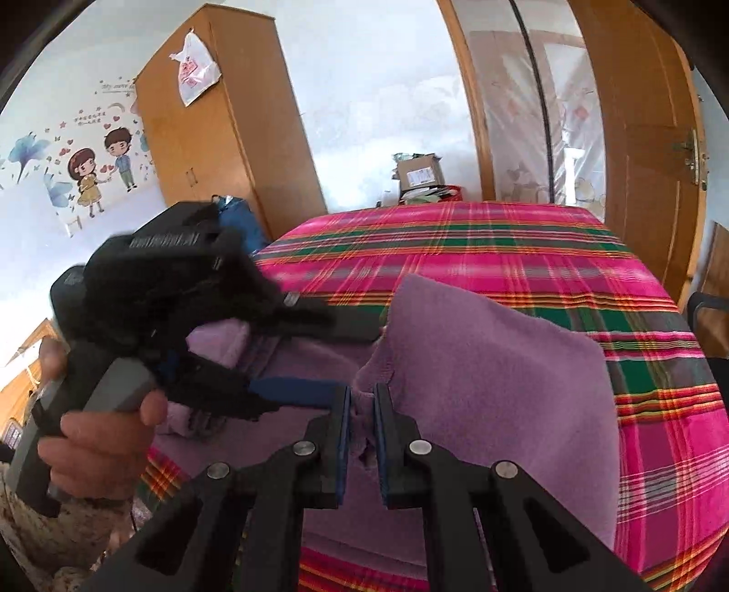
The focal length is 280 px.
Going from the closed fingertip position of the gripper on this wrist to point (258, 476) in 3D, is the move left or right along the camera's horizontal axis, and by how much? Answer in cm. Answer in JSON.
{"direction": "left", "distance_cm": 3.1}

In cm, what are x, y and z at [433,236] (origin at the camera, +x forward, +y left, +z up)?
(44.7, -11.9, 14.0)

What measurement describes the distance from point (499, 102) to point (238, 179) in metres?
1.468

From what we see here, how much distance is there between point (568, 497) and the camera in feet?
0.314

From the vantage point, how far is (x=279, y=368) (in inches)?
9.62

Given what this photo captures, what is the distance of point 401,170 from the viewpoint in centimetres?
125.2

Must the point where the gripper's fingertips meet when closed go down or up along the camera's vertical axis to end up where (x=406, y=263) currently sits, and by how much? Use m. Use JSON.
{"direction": "up", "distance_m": 0.114}

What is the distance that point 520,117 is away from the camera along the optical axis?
110.0 cm

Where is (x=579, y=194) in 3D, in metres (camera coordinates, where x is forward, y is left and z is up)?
(1.209, -1.335, 0.773)

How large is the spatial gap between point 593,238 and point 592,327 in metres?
0.259

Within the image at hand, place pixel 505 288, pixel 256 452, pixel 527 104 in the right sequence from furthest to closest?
pixel 527 104 > pixel 505 288 > pixel 256 452

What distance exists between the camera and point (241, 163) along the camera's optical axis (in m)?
1.040

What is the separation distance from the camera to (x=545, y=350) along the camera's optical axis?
156 millimetres

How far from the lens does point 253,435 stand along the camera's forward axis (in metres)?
0.192

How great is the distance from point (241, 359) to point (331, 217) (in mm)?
581

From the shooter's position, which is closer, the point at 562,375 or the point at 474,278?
the point at 562,375

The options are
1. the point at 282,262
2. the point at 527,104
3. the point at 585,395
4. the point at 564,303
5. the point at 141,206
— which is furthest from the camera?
the point at 141,206

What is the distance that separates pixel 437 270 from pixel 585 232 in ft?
1.006

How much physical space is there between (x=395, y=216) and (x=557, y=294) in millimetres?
424

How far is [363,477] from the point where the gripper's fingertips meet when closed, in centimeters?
6.4

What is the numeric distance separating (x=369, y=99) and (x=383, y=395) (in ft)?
5.220

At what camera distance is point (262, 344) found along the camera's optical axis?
251 millimetres

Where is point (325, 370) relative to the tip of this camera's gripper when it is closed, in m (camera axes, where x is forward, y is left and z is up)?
(0.103, 0.033, -0.006)

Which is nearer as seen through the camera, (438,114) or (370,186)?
(438,114)

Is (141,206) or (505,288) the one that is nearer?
(505,288)

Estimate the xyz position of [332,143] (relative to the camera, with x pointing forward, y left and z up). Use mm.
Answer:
(1382, 171, 1014)

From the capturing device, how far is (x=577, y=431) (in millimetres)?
115
